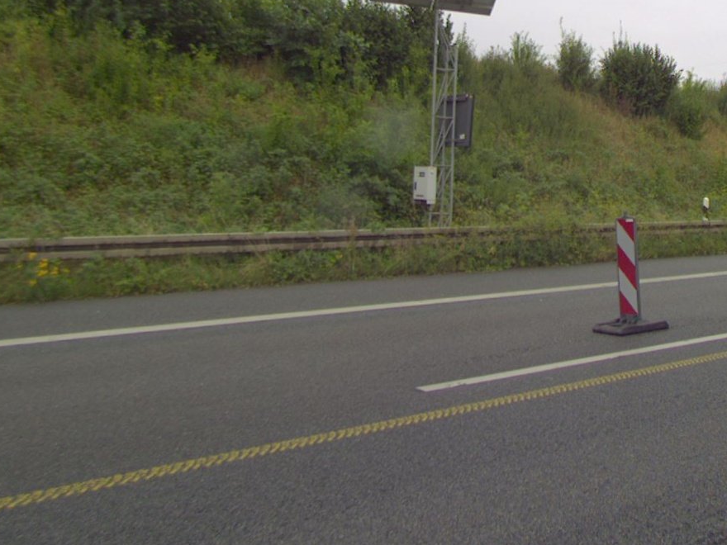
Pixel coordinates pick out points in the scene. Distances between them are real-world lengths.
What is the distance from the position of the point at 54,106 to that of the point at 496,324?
1274 centimetres

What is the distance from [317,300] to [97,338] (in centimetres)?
321

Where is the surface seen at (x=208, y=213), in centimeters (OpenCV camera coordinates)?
(-286, -110, 1625)

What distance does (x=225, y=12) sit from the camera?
73.8 feet

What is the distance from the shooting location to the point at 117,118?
19006 mm

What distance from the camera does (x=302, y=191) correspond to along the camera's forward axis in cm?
1827

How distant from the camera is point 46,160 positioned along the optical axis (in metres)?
16.2

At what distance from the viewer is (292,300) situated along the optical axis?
10899 millimetres

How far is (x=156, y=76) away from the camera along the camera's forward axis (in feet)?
68.5

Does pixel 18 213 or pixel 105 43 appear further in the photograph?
pixel 105 43

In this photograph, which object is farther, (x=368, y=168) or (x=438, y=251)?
(x=368, y=168)

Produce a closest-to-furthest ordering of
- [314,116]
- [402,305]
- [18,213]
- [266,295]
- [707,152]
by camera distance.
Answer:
[402,305] → [266,295] → [18,213] → [314,116] → [707,152]

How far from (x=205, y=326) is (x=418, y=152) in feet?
37.6

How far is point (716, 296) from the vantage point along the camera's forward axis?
428 inches

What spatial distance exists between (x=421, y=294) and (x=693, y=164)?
19.1 meters

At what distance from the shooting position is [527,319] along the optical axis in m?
9.21

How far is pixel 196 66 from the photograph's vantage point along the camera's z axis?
750 inches

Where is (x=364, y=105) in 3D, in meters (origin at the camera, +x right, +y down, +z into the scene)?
(0.05, -4.27, 21.88)

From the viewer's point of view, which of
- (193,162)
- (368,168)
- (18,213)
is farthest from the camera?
(368,168)

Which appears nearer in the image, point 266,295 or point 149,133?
point 266,295

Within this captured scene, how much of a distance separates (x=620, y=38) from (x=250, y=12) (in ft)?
53.8

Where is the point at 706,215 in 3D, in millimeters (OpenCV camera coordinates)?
(10065, -1538, 22831)

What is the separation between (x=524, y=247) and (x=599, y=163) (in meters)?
11.1
